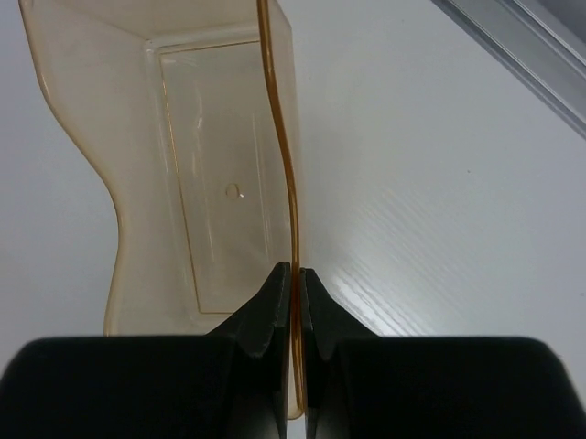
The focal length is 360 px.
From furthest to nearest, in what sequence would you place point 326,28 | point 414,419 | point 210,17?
point 326,28 → point 210,17 → point 414,419

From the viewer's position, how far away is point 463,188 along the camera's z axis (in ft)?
0.758

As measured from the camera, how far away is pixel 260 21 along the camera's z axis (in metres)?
0.165

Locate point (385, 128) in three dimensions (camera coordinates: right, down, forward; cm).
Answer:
(5.5, -6.1, 23.1)

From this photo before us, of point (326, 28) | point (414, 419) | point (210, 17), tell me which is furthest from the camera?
point (326, 28)

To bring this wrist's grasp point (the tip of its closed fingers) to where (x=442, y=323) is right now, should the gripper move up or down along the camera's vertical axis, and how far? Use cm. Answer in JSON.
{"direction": "down", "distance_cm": 4.3}

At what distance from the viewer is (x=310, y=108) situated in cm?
23.1

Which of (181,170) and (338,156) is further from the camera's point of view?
(338,156)

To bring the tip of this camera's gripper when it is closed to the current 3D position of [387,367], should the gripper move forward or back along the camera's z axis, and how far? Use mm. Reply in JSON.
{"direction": "back", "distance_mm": 114}

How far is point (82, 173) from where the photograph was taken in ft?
0.761

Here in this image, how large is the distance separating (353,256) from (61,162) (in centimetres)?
19.9

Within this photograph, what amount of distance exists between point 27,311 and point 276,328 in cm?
23.1

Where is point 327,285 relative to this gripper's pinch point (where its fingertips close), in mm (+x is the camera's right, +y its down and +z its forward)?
(21, 18, 83)

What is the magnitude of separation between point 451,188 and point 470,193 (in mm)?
12

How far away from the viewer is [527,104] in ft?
0.755

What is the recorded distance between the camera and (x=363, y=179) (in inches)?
9.10

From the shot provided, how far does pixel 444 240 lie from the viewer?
0.759 feet

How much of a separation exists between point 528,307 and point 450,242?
6.7 centimetres

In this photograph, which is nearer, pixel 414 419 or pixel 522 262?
pixel 414 419

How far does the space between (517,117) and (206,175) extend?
7.83 inches

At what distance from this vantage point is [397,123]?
0.231 metres

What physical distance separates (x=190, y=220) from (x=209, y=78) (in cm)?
7.3

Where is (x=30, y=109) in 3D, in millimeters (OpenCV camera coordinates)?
(-175, -75, 232)

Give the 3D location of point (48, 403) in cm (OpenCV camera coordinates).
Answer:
(-2.1, 1.5, 3.0)

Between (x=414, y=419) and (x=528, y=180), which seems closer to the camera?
(x=414, y=419)

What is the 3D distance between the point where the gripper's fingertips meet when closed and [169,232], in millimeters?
81

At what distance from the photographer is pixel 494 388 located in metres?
0.031
